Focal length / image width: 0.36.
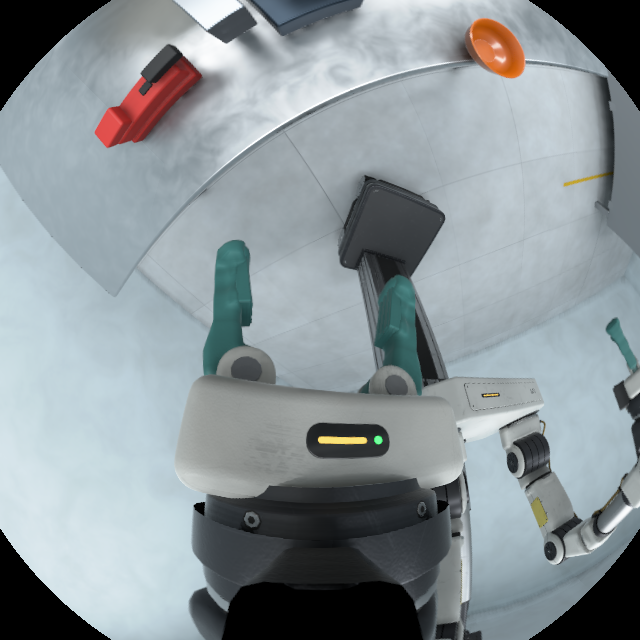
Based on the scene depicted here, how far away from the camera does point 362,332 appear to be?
74.92 inches

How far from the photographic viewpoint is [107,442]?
764 mm

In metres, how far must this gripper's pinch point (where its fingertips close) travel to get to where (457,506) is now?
0.365

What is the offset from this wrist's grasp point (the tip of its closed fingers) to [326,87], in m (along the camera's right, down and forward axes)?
(0.010, -0.311, 0.091)

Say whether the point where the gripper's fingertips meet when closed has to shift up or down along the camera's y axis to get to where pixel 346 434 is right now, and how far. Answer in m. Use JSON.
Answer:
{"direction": "down", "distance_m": 0.050}

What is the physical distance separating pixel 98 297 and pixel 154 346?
0.535 metres

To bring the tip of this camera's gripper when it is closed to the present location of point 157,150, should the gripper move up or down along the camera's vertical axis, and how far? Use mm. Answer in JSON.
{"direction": "up", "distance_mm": 271}

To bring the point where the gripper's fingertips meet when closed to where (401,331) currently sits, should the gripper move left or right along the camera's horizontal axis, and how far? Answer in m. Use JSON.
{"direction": "right", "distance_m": 0.035}

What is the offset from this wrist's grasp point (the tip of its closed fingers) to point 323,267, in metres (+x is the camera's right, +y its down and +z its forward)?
(0.022, -0.301, 1.286)

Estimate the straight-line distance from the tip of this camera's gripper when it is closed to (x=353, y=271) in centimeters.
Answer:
135.6

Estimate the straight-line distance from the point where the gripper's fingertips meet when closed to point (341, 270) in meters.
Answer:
1.342

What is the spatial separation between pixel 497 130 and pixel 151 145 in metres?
1.470

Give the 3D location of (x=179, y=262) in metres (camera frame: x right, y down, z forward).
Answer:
(-0.950, -0.389, 1.324)

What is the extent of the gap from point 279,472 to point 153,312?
5.940 feet

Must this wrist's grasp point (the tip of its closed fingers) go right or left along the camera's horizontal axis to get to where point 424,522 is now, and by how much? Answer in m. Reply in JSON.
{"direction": "right", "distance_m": 0.019}

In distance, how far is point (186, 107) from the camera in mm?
208

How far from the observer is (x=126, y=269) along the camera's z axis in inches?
17.29

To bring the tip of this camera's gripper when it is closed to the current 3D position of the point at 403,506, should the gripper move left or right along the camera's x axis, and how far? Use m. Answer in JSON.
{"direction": "right", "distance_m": 0.016}

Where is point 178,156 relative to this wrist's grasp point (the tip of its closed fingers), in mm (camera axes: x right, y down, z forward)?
(-243, -255, 151)

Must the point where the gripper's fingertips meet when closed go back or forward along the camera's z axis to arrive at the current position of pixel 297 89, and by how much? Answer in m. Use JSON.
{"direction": "forward", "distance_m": 0.092}
